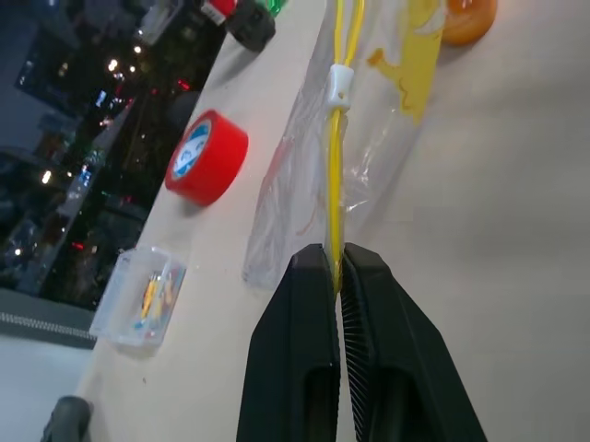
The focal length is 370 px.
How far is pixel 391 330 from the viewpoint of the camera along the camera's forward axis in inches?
2.54

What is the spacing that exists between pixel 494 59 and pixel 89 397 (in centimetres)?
52.2

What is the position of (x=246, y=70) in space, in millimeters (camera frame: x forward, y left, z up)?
(511, 69, 216)

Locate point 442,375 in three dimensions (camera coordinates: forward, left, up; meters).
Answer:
(0.060, -0.025, -0.026)

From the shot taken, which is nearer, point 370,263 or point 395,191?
point 370,263

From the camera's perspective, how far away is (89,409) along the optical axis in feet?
1.329

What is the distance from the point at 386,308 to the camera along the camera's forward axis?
0.226 ft

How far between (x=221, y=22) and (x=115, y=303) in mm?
379

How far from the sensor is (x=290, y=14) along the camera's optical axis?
1.546 ft

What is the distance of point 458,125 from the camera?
7.78 inches

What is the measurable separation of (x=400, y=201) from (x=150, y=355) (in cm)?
30.1

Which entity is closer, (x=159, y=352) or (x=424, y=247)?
(x=424, y=247)

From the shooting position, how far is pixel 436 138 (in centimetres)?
20.5

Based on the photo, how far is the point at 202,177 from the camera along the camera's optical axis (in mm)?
390

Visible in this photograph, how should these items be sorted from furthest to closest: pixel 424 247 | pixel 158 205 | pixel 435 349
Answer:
pixel 158 205, pixel 424 247, pixel 435 349

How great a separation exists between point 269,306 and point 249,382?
0.65 inches

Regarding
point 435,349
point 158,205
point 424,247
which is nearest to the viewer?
point 435,349

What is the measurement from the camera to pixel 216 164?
388 mm

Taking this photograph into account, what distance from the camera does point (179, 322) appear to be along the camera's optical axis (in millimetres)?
351

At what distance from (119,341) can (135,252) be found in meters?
0.110

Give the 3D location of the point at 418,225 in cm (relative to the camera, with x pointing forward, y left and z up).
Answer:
(19.0, -6.5, -0.1)

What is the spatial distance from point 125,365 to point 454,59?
425mm

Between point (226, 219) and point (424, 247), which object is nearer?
point (424, 247)
